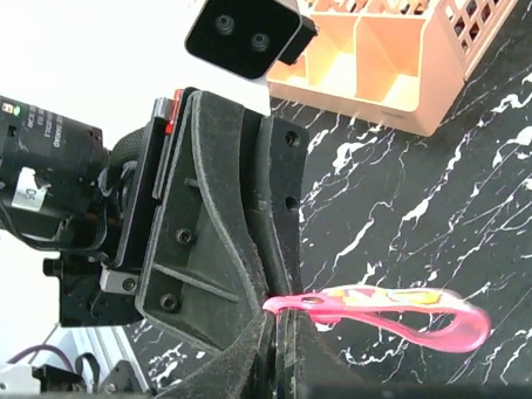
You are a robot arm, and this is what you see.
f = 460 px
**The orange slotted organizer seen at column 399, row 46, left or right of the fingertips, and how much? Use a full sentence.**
Measured left/right from the fingertips, the orange slotted organizer seen at column 399, row 46 sits 11 centimeters to the right.

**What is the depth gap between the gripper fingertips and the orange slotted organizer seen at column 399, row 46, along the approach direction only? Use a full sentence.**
The axial distance from the jaws to the orange slotted organizer seen at column 399, row 46 is 37 centimeters.

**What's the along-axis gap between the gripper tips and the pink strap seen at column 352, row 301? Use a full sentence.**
To be level with the pink strap seen at column 352, row 301, the gripper must still advance 1 centimeter.

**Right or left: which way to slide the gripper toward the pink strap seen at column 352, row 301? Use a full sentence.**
With respect to the fingers, the pink strap seen at column 352, row 301 is located on the right.

